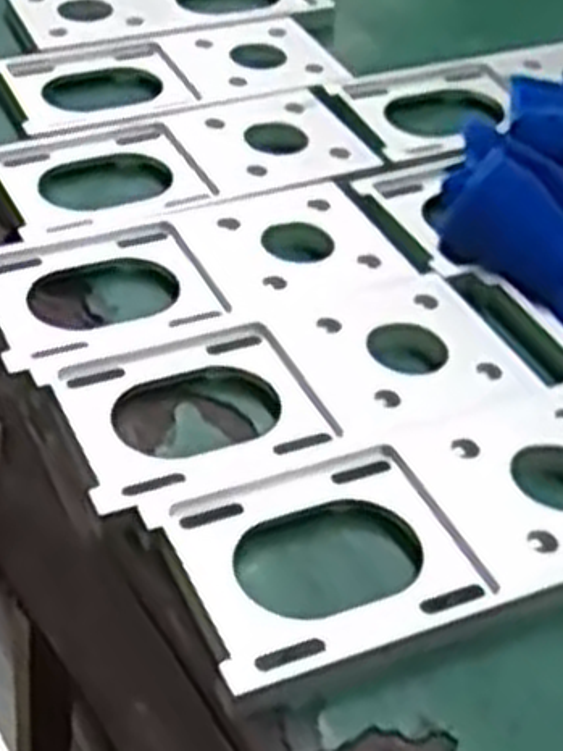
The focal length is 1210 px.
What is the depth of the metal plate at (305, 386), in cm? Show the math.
Edges: (79, 448), (490, 328)
Actual size ≈ 18.1 cm
Apparent size = √((490 - 79)² + (448 - 328)²) = 428 px
Depth = focal length × actual size / apparent size = 1210 × 18.1 / 428 = 51.2 cm
